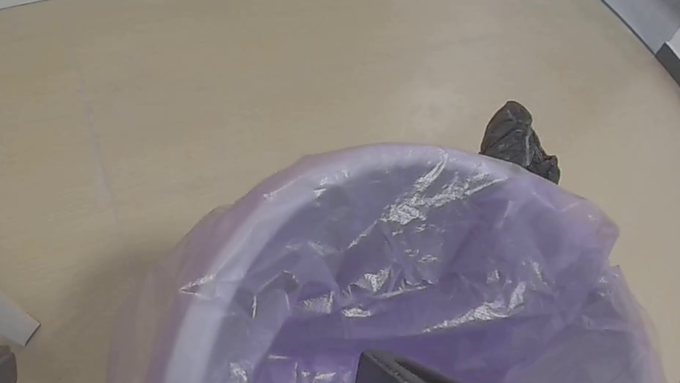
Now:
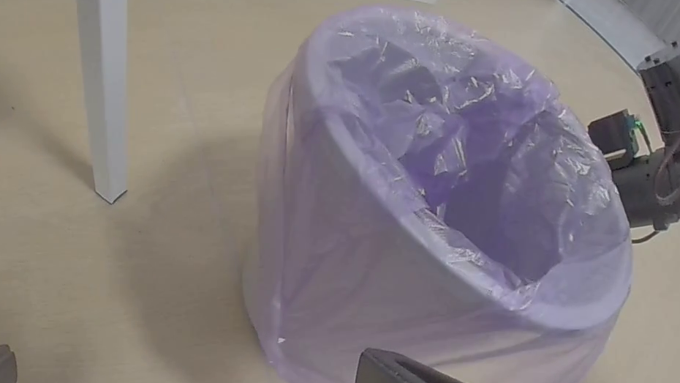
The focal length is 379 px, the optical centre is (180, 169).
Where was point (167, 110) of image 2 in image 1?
[81, 196]
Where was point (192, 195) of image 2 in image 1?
[116, 320]
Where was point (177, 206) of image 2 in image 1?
[99, 338]
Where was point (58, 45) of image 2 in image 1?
out of view
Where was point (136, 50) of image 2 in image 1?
[42, 109]
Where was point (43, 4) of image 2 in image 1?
out of view
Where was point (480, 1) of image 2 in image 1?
out of view
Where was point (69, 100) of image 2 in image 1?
out of view
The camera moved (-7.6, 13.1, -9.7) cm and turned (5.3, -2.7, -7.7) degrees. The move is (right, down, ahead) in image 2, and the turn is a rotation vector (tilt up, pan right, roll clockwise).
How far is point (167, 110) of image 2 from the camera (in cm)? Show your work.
Match in image 1: (81, 196)
Lens distortion: small
Without the rotation = (81, 196) rotated by (-5.3, 2.7, 7.7) degrees = (94, 219)
Parallax in y = 219 - 110 = 109 px
Pixels from centre = 219 - 169 = 50 px
Depth = (focal length * move down - pixels from centre * move ahead) / parallax = (379 * 13.1 - 50 * (-9.7)) / 109 = (4964.9 - (-485)) / 109 = 5449.9 / 109 = 50.0 cm
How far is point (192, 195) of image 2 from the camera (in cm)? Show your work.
Match in image 1: (116, 320)
Lens distortion: too large to triangulate
Depth by eye ≈ 41.4 cm
